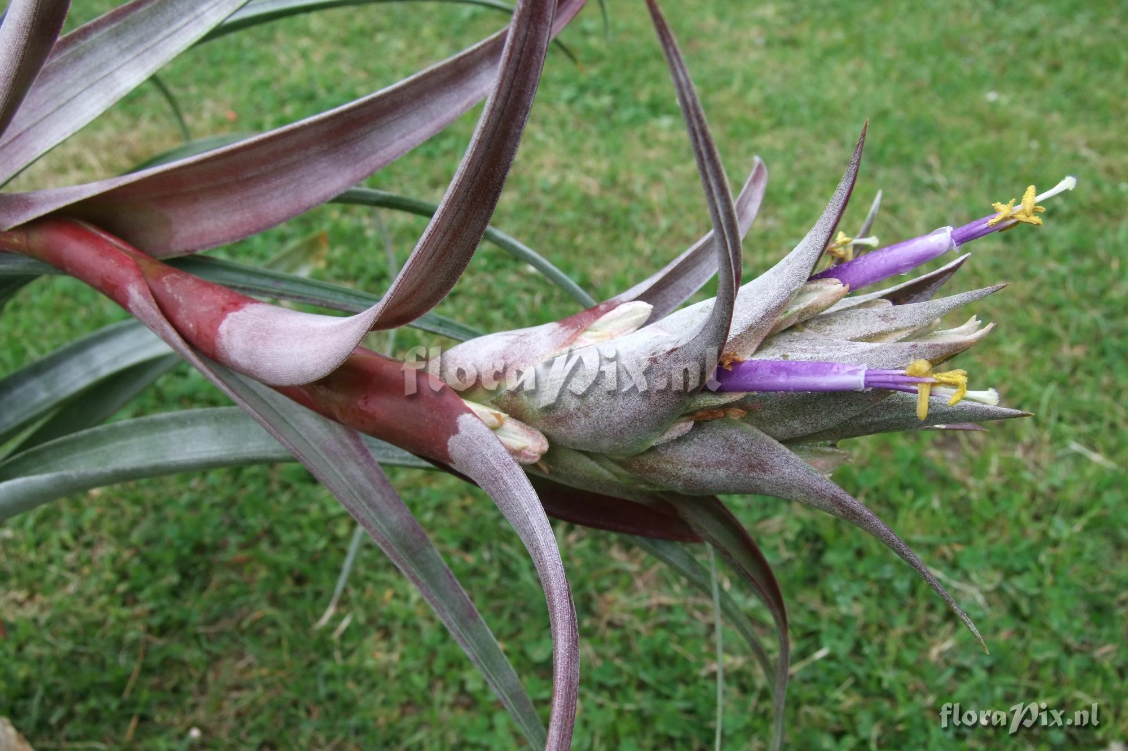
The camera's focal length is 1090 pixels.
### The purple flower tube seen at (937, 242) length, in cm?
I'd guess 5.2 centimetres.

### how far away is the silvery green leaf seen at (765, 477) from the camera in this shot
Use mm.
It's about 202 millimetres away.

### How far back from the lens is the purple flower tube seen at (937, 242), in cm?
It's about 20.4 centimetres away.

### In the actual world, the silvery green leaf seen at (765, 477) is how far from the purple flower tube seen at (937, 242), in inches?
Around 2.1 inches.

